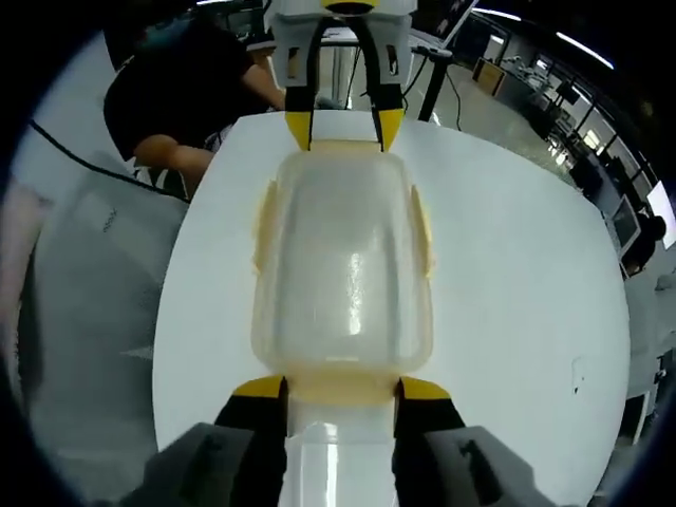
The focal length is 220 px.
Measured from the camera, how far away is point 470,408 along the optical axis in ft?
0.53

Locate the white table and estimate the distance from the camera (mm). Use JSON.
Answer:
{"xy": [528, 296], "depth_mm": 210}

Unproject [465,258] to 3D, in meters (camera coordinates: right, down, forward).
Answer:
(0.143, -0.014, 0.223)

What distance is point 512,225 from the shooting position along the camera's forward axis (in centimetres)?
25.1

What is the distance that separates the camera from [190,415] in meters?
0.15

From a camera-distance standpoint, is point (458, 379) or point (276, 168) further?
point (276, 168)

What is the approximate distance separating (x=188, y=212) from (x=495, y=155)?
21.22 inches

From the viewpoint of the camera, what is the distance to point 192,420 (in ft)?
0.47

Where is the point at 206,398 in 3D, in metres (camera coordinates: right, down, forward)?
(-0.124, 0.121, 0.155)

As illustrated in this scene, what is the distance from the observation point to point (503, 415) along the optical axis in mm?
155

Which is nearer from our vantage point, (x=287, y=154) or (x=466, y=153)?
(x=287, y=154)

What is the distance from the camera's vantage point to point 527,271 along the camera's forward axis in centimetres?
22.3

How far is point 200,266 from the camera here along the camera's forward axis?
0.672ft

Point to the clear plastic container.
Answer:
[343, 275]

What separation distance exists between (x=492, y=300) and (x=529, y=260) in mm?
113

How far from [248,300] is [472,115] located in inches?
113.32

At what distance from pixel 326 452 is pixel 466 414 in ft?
0.46

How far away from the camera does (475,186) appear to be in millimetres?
272

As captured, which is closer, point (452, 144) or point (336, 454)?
point (336, 454)
